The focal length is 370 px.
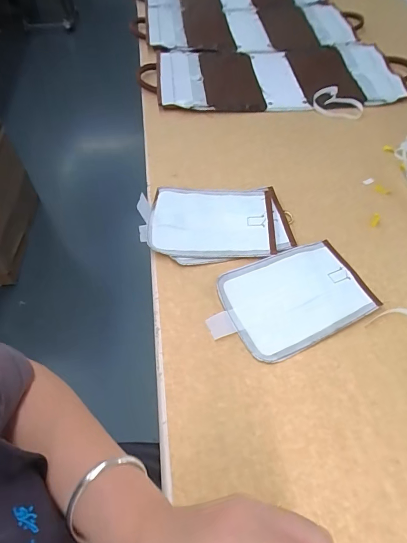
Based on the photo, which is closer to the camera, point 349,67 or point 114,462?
point 114,462

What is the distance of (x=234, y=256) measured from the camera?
0.51 meters

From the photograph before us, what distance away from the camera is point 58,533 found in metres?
0.24

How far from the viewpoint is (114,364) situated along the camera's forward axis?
172.1 cm

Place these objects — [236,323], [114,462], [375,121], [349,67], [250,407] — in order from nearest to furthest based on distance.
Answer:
[114,462] < [250,407] < [236,323] < [375,121] < [349,67]

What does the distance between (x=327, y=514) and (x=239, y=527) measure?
208mm

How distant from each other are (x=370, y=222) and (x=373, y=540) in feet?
1.29

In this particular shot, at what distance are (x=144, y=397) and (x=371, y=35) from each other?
154.9 cm

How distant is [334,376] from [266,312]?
0.348 feet

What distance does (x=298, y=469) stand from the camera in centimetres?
36.4

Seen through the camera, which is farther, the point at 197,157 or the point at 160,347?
the point at 197,157

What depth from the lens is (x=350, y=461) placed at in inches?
14.55

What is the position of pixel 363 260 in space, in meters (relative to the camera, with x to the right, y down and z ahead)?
(0.225, -0.015, 0.516)

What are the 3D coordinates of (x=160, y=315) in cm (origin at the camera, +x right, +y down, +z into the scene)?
(-5.4, 5.6, 46.3)

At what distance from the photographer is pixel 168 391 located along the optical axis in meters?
0.40

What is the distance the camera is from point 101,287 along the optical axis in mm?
1824

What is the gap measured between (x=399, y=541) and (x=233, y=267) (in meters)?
0.33

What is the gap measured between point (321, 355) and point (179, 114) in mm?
528

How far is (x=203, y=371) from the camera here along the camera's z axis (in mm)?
419

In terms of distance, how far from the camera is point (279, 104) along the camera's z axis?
729 millimetres

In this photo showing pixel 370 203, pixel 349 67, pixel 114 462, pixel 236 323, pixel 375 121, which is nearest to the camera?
pixel 114 462

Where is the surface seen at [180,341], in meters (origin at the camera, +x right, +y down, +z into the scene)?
(-0.027, 0.083, 0.439)

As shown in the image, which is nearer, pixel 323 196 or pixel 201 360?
pixel 201 360
